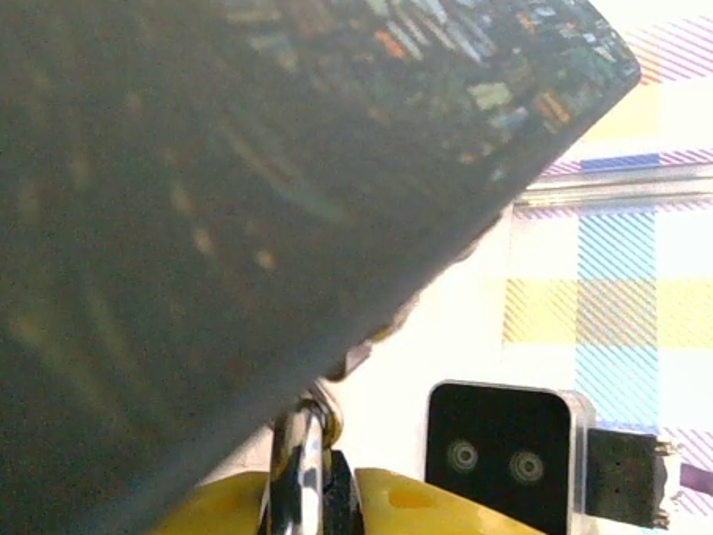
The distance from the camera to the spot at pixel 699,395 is 70cm.
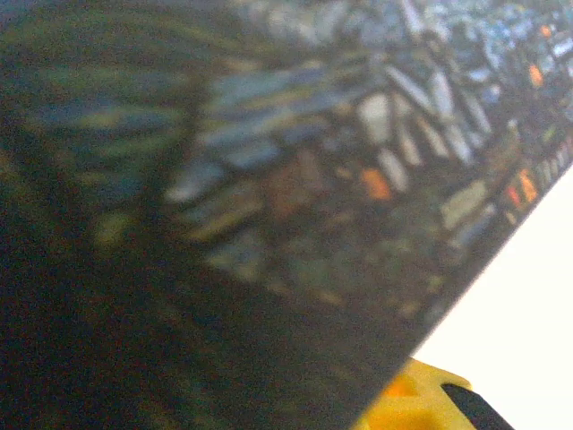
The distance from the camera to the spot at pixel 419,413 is 6cm.
